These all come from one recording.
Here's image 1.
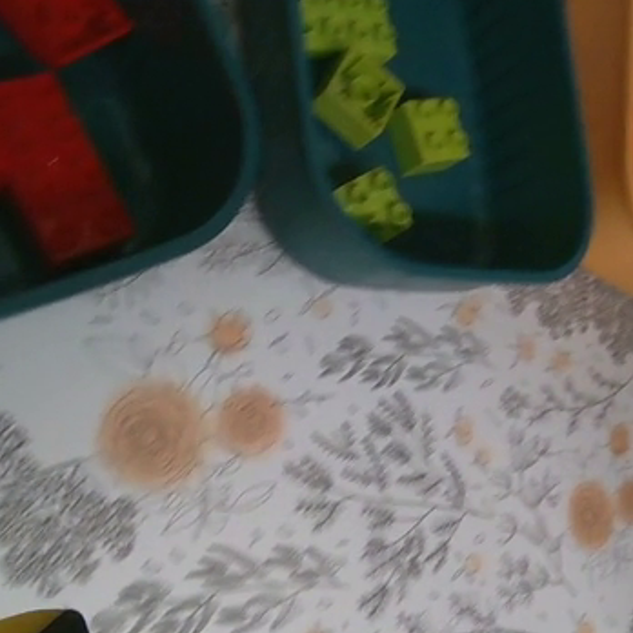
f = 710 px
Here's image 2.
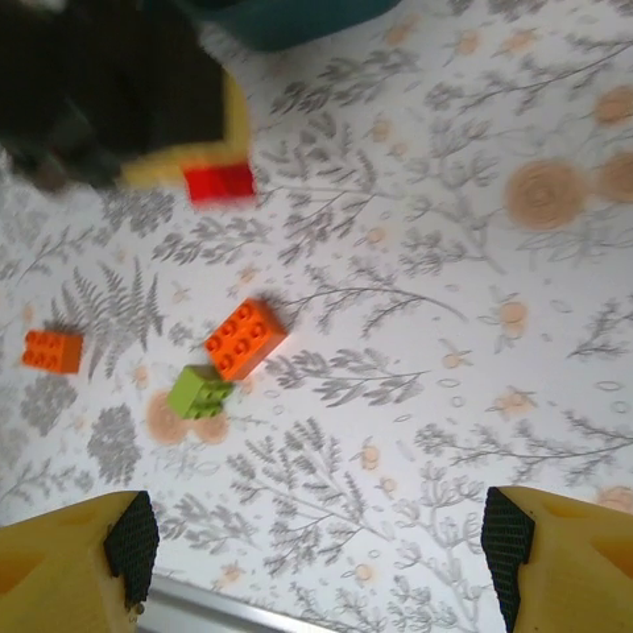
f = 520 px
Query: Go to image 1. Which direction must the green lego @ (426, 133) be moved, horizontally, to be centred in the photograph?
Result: left
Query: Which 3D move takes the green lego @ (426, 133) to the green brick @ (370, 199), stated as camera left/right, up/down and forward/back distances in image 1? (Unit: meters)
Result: left 0.028 metres; down 0.040 metres; back 0.027 metres
